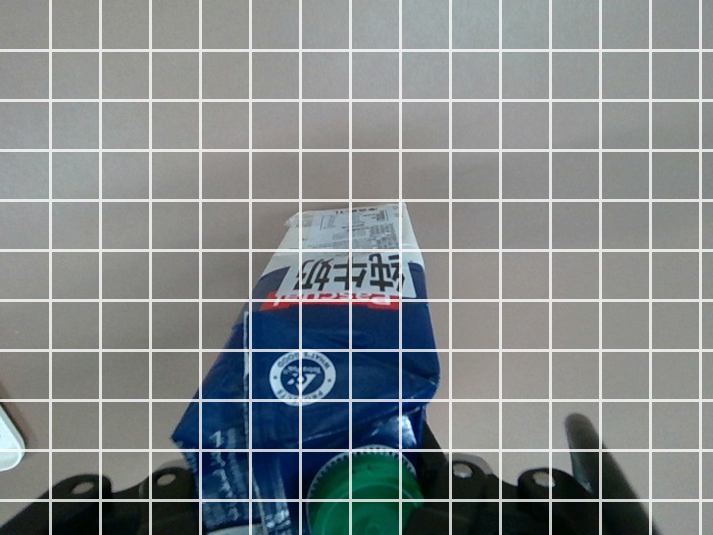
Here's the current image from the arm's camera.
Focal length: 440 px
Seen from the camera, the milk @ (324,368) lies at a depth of 12.8 centimeters.
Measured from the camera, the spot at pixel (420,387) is 12.2 centimeters away.
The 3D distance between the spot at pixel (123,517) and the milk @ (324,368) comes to 5.9 centimeters.
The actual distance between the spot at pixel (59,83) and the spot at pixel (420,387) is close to 39.5 centimeters.
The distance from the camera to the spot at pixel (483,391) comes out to 45.2 centimeters.
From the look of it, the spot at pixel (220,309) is 42.9 centimeters from the camera.
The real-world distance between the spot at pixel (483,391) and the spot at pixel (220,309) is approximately 27.8 centimeters.
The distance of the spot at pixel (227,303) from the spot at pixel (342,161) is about 17.7 centimeters.
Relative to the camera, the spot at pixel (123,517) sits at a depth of 10.2 centimeters.
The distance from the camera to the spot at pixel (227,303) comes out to 42.7 centimeters.
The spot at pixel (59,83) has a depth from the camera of 35.7 centimeters.
